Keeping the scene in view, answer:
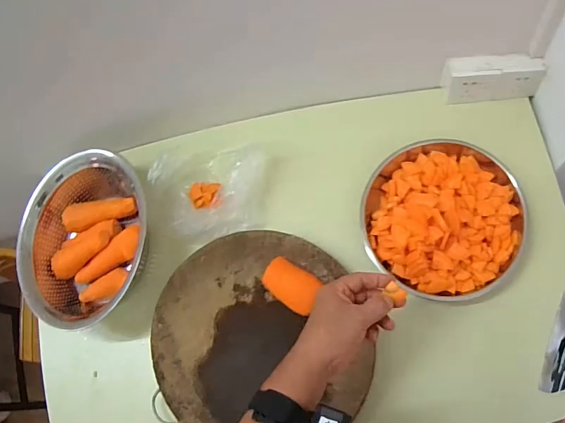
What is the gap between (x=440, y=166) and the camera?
608mm

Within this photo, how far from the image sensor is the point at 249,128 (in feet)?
2.39

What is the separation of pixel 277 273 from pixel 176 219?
0.19 meters

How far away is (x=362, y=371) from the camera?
54.2 cm

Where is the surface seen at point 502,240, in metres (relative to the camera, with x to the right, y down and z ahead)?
(0.311, 0.041, 0.557)

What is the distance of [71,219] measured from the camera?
704 millimetres

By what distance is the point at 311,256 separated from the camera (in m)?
0.60

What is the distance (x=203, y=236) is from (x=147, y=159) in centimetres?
15.0

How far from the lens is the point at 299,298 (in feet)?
1.86

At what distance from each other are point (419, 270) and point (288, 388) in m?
0.26

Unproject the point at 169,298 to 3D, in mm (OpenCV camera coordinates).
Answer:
(-175, 125, 632)

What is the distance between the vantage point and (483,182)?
23.06 inches

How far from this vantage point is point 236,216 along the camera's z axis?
2.160 feet

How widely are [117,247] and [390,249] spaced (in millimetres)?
429

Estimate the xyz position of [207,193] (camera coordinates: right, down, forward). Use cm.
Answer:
(-12.2, -2.9, 69.0)

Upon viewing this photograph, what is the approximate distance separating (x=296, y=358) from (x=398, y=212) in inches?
10.92

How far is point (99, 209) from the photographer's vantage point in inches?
27.92
